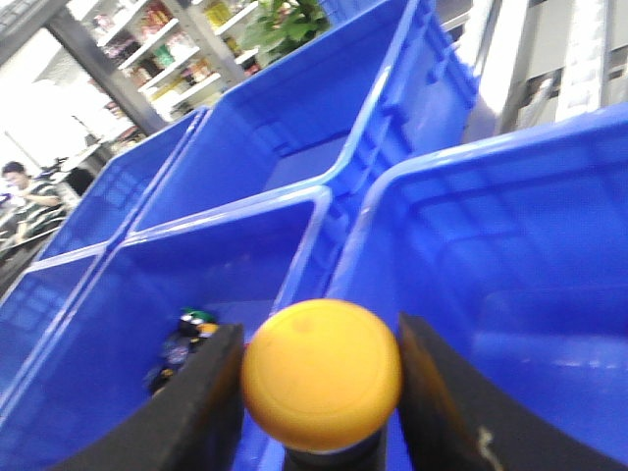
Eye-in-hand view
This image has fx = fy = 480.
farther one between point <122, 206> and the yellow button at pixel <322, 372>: Point <122, 206>.
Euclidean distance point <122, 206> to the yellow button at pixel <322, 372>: 121.1 cm.
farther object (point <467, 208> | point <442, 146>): Point <442, 146>.
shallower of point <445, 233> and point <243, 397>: Point <243, 397>.
